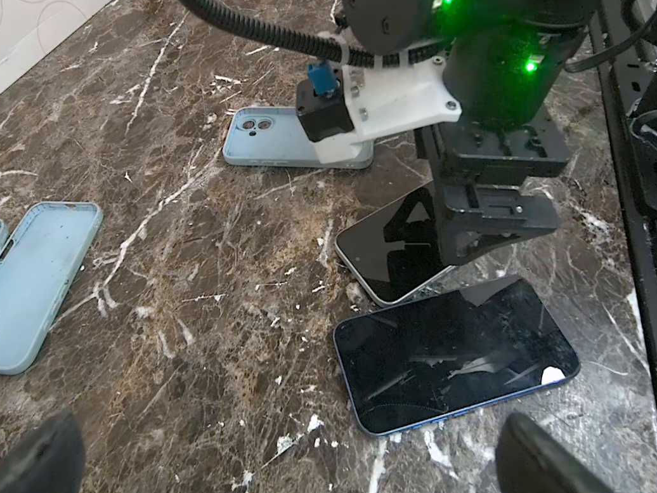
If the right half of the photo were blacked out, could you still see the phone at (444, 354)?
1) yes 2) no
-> 2
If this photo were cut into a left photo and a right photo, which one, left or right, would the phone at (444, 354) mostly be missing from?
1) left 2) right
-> 1
